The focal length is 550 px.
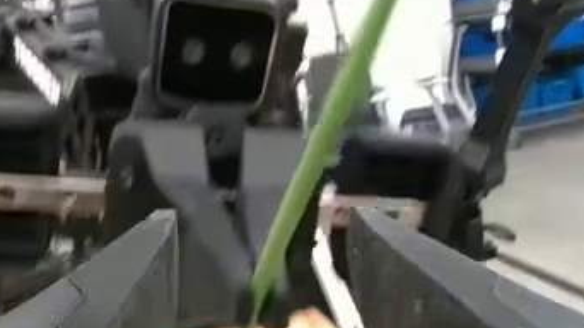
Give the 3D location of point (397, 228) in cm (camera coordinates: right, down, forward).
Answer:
(1.7, 1.1, 9.8)

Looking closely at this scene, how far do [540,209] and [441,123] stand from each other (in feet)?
2.869

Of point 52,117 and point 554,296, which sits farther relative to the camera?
point 554,296

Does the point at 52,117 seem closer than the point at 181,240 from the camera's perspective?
No

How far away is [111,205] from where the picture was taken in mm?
174

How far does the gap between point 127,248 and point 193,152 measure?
0.305 ft

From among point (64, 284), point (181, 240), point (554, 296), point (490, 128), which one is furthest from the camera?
point (554, 296)

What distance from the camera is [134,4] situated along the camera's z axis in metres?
0.248

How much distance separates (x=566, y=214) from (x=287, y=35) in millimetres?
3514

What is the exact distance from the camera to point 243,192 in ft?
0.553

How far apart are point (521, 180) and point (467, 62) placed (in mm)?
923

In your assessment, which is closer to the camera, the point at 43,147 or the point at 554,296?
the point at 43,147

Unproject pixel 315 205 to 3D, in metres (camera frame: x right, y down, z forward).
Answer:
(0.007, 0.014, 0.194)

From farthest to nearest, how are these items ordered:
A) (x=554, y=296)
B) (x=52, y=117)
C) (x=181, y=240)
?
1. (x=554, y=296)
2. (x=52, y=117)
3. (x=181, y=240)

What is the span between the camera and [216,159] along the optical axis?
197mm

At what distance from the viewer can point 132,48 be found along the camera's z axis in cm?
25.2

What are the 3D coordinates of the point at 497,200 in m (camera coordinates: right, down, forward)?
(1.289, 0.228, 3.733)

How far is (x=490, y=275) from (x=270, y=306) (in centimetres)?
5.8

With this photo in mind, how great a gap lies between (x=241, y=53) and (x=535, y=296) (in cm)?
15.4

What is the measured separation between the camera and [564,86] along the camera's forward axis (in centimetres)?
483.9

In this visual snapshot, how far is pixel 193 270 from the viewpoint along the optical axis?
5.67 inches

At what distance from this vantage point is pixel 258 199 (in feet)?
0.545

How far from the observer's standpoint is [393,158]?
0.721ft
